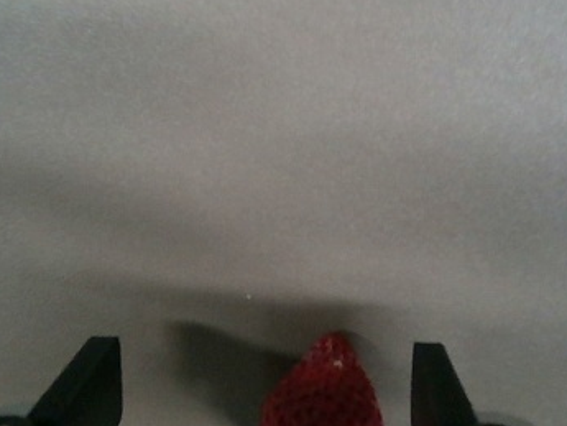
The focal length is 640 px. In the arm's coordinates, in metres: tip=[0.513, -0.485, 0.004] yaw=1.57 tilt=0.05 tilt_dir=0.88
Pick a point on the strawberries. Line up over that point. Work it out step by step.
Strawberries: pixel (326, 418)
Where the gripper would land: (266, 388)
Gap right in the picture ≈ 0.015 m
Gap up in the picture ≈ -0.004 m
Picture right, in the arm's axes = (cos(yaw), sin(yaw)) = (cos(1.57), sin(1.57)) = (0.001, 1.000)
Picture up, in the arm's axes = (-sin(yaw), cos(yaw)) = (-1.000, 0.001)
Move = gap right * picture right + gap up * picture up = 0.015 * (0.001, 1.000) + (-0.004) * (-1.000, 0.001) = (0.004, 0.015) m
Target = tip + move = (0.513, -0.485) + (0.004, 0.015) = (0.517, -0.470) m
Distance to move = sqrt(0.004^2 + 0.015^2) = 0.016 m
Lined up to begin with (within 0.02 m)? 0.016 < 0.02, so yes
